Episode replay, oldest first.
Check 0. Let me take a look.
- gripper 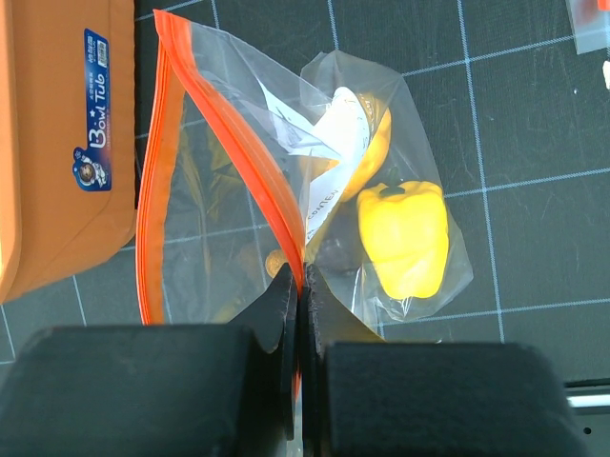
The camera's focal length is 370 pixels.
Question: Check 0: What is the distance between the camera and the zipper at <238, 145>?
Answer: approximately 0.126 m

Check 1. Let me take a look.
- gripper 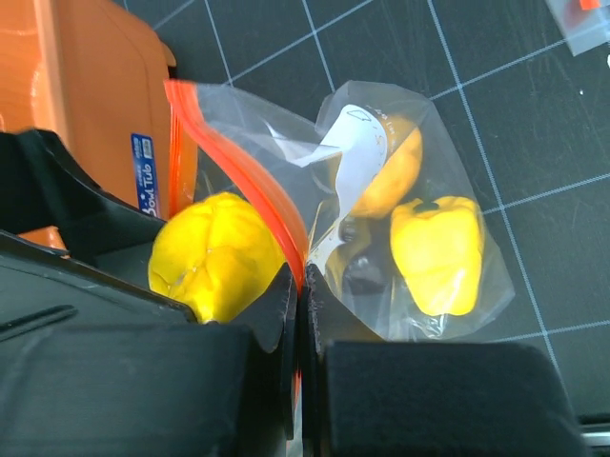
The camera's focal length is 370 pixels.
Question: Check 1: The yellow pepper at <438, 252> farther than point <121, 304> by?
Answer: approximately 0.179 m

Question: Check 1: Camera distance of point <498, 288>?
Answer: approximately 0.315 m

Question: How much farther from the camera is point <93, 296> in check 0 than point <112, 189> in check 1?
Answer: 0.081 m

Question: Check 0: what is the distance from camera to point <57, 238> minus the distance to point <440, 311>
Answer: approximately -0.079 m

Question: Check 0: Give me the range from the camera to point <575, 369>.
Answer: approximately 0.323 m

